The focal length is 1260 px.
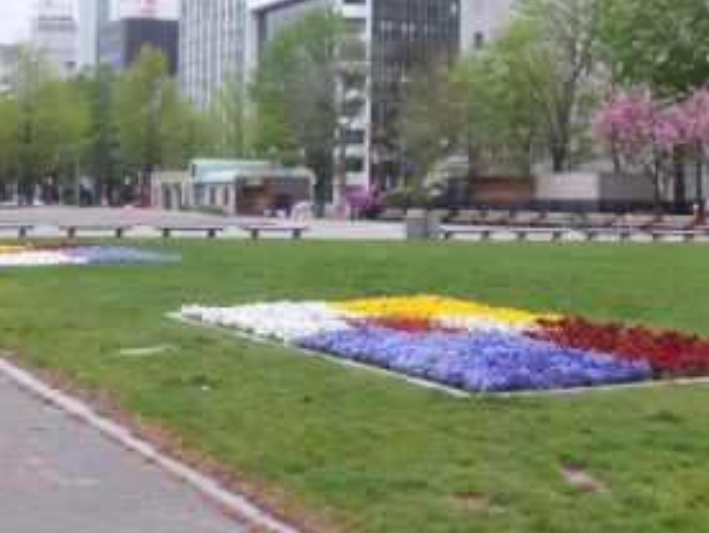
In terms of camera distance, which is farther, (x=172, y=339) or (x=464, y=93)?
(x=464, y=93)

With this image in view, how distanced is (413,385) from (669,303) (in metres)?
8.06

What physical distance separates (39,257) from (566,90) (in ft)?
147

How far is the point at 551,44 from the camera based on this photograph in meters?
63.7

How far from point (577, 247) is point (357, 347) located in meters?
21.6

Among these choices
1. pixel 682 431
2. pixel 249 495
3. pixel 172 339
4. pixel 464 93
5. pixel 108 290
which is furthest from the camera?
pixel 464 93

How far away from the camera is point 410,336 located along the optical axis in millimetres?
11353

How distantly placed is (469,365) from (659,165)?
47911 millimetres

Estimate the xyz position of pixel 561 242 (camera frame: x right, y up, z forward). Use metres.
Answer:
(5.61, 0.71, 35.45)

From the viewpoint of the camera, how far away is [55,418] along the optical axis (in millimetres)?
8286

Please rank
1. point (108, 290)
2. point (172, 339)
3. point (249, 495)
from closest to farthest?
point (249, 495) < point (172, 339) < point (108, 290)

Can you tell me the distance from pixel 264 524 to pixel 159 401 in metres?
2.86

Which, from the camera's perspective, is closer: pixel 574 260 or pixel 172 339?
pixel 172 339

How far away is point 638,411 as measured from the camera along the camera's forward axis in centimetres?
884

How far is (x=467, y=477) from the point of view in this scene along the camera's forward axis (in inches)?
265

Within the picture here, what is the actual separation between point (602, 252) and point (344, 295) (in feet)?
45.2

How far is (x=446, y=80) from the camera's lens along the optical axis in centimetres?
6939

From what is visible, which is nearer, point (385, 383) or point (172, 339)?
point (385, 383)

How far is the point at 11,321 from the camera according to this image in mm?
12953

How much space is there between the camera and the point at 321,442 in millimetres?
7525

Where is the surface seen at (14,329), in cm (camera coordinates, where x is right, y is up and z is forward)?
(-342, -64, 1240)

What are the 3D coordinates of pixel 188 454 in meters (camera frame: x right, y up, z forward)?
(-0.97, -1.09, 7.30)

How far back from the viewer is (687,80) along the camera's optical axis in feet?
177
